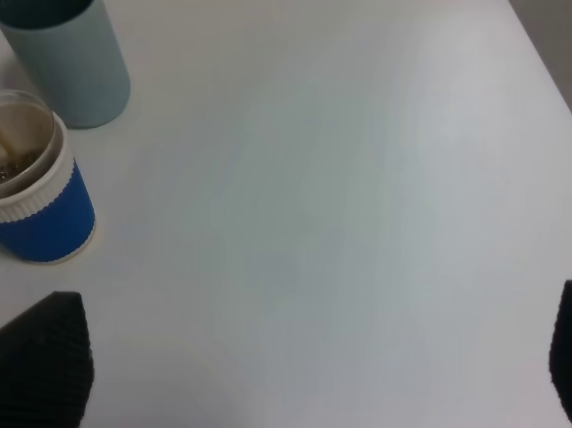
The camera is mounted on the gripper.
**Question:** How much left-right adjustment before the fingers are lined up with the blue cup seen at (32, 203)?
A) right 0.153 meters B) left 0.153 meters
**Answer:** B) left 0.153 meters

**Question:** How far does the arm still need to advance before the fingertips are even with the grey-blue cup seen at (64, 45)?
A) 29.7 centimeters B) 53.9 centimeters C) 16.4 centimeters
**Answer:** A) 29.7 centimeters

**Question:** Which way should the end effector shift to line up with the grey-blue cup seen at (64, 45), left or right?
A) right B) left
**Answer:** B) left

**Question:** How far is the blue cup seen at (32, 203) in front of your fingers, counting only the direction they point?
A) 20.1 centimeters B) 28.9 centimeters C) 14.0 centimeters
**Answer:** A) 20.1 centimeters

